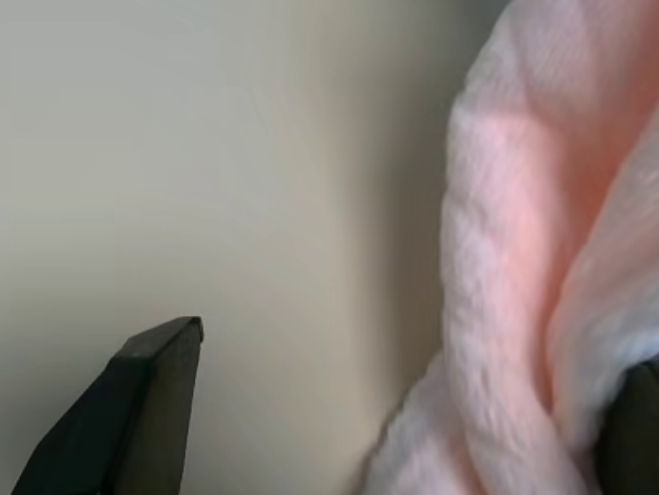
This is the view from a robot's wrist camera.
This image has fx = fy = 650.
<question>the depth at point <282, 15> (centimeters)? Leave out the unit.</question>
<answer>20.6</answer>
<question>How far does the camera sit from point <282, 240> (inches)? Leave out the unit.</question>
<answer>6.2</answer>
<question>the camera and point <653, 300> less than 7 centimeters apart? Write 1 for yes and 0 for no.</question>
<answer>0</answer>
